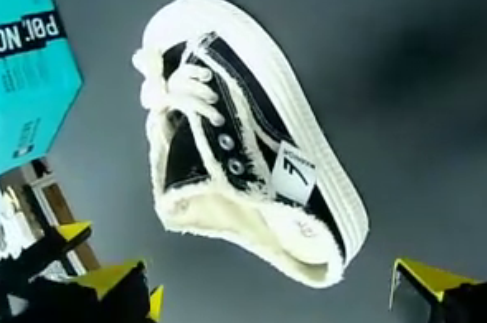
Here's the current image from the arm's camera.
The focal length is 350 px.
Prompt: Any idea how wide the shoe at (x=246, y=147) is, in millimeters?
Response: I'd put it at 138 millimeters.

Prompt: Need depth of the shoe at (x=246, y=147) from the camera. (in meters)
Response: Roughly 0.230 meters from the viewpoint.

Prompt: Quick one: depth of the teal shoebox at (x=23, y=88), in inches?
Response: Maybe 15.6 inches.

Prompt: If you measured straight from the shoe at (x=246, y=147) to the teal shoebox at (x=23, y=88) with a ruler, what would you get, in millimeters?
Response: It's about 373 millimeters.

